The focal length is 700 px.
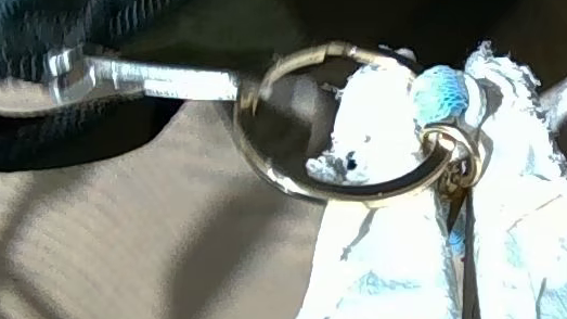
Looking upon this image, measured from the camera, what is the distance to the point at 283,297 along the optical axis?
0.29 meters

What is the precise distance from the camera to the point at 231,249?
0.31 metres

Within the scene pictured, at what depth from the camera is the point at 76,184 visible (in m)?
0.35

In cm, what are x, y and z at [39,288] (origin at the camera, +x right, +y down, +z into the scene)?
(-11.6, 6.2, 36.2)

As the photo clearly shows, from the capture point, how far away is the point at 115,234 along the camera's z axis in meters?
0.34

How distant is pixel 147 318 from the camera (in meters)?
0.33

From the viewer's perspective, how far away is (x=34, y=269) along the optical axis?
1.193 feet

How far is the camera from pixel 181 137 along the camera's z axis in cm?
31.6

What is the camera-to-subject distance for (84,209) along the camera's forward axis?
1.136 ft

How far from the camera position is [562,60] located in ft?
0.74
